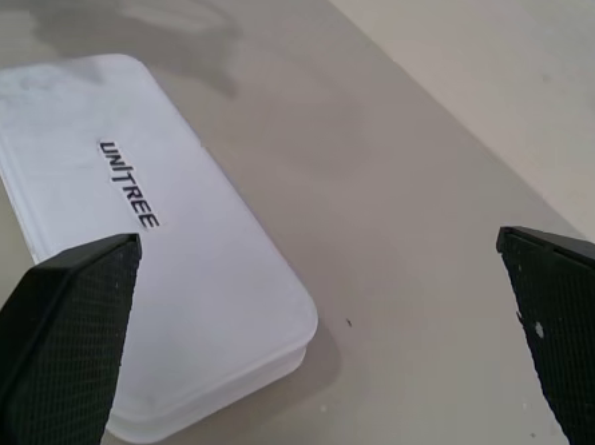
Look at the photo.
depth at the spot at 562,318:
8.2 cm.
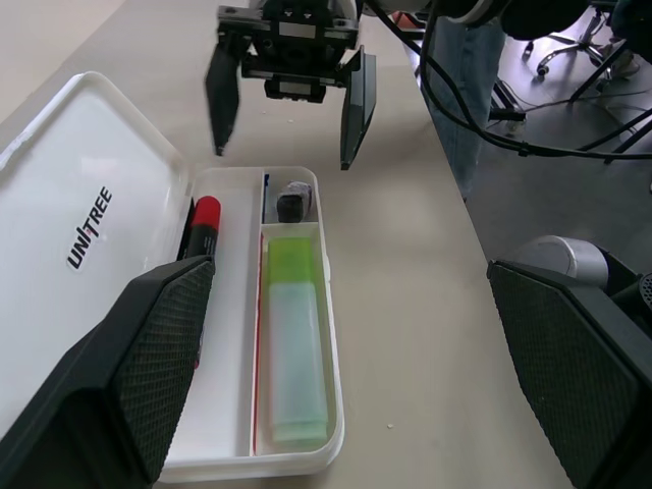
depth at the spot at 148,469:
6.6 cm.
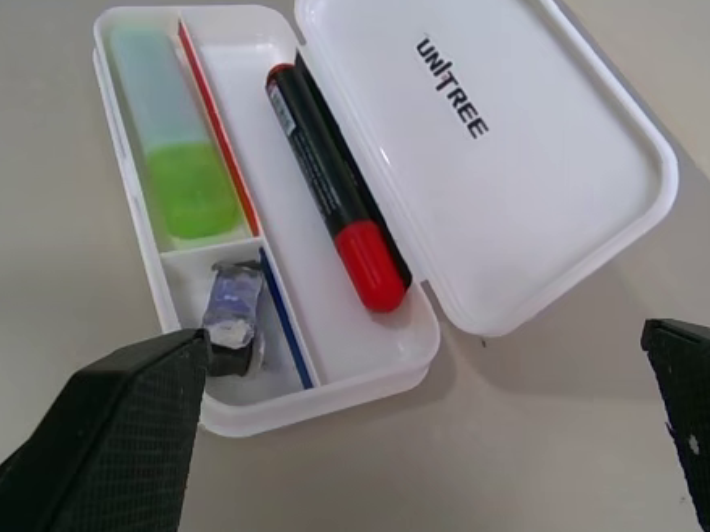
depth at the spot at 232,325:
21.8 cm.
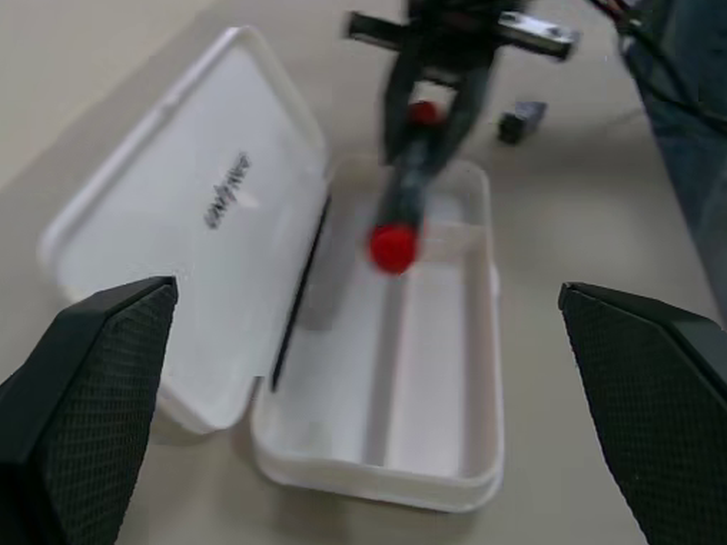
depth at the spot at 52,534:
5.9 cm.
